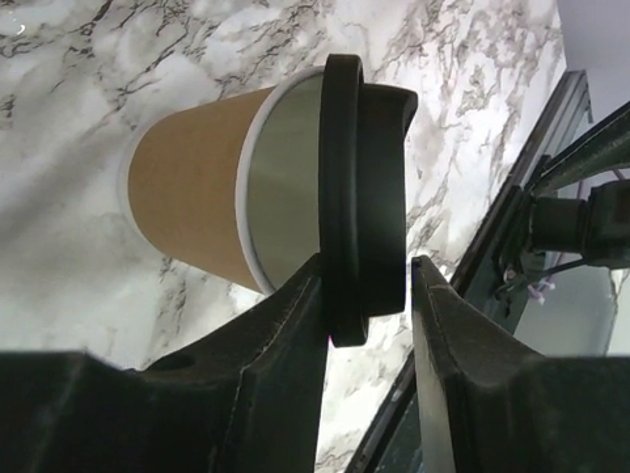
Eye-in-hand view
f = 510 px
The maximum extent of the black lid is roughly 6.9 cm.
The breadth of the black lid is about 2.2 cm.
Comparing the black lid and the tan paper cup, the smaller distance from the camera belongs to the black lid.
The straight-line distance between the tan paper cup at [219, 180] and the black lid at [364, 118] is 5.2 cm.
